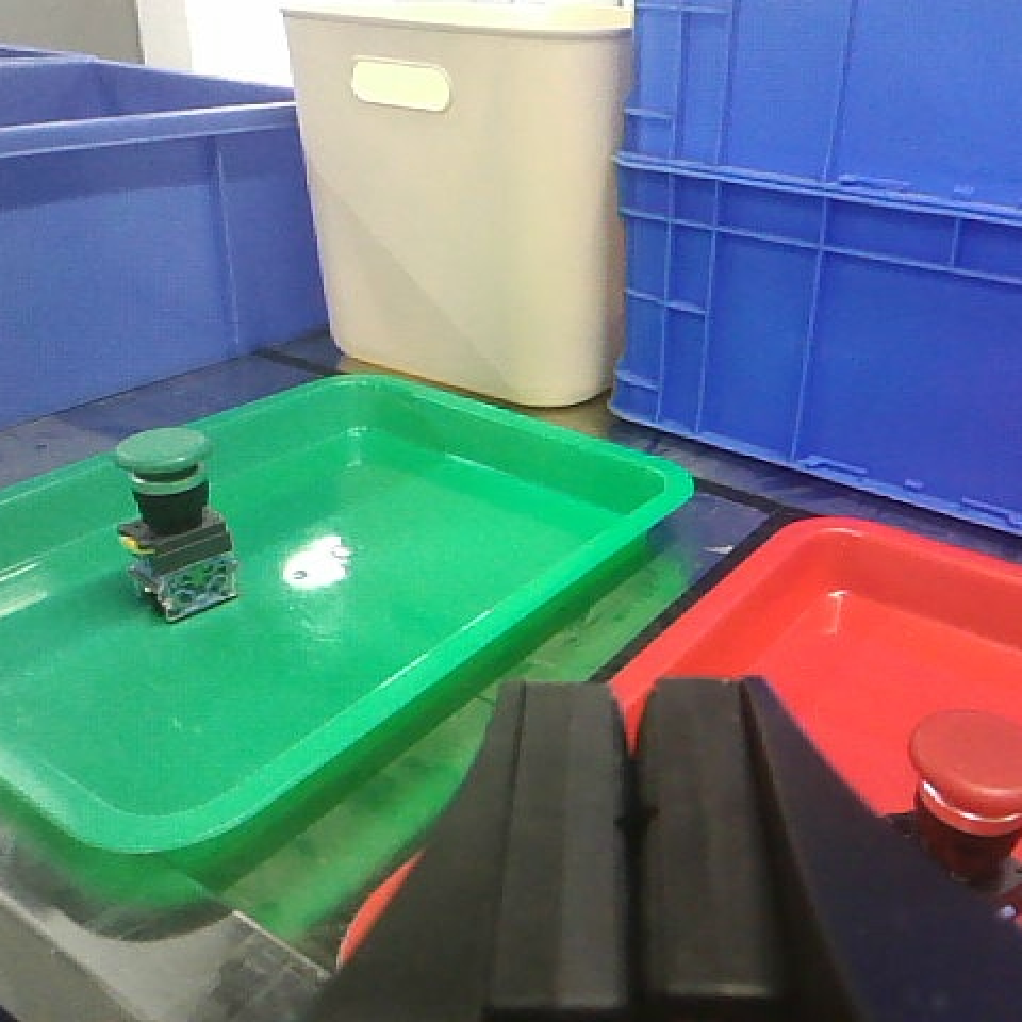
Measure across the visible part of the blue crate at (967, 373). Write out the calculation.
True span ≈ 15.7 cm
Endpoints: (945, 512), (992, 216)
Apparent span = √((992 − 945)² + (512 − 216)²) = 300 px
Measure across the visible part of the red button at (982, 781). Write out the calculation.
True span ≈ 3.3 cm
Endpoints: (982, 712), (982, 831)
Apparent span = 831 − 712 = 119 px
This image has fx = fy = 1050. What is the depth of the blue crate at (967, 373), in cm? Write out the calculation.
Depth = focal length × true span / apparent span = 1050 × 15.7 / 300 = 55.0 cm
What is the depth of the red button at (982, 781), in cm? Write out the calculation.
Depth = focal length × true span / apparent span = 1050 × 3.3 / 119 = 29.1 cm
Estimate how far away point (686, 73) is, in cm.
56.6
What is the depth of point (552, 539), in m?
0.527
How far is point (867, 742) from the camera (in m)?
0.396
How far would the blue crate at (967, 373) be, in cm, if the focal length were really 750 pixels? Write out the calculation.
Depth = focal length × true span / apparent span = 750 × 15.7 / 300 = 39.2 cm
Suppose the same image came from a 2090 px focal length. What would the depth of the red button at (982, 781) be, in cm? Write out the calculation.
Depth = focal length × true span / apparent span = 2090 × 3.3 / 119 = 58.0 cm
